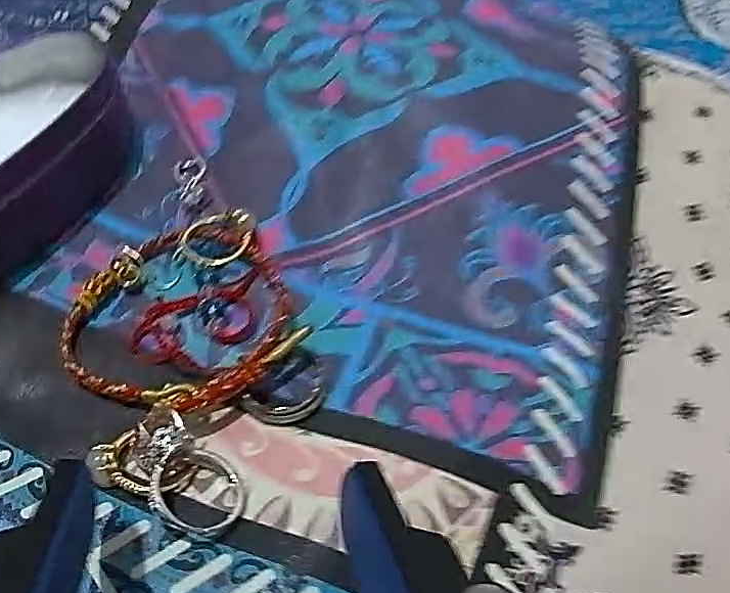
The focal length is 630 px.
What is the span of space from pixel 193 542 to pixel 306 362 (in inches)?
2.12

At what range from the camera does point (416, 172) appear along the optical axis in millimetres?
193

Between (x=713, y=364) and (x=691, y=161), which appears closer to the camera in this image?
(x=713, y=364)

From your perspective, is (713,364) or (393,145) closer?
(713,364)

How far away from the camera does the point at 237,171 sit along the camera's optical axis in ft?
0.64

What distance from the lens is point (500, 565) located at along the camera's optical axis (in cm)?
13.1

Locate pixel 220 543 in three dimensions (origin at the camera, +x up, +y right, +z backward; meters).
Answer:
(-0.053, -0.029, -0.125)

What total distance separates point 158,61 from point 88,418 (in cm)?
14.8

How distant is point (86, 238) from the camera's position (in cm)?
17.5

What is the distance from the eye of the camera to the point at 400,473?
0.457ft

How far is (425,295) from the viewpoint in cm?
17.5

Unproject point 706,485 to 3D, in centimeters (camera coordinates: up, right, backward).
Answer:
(-4.4, 8.8, -13.6)

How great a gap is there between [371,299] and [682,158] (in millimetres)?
124

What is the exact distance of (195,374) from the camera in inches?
6.05

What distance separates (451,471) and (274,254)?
7.9 centimetres

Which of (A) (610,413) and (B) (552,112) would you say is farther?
(B) (552,112)

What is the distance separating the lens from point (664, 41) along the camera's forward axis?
0.40m
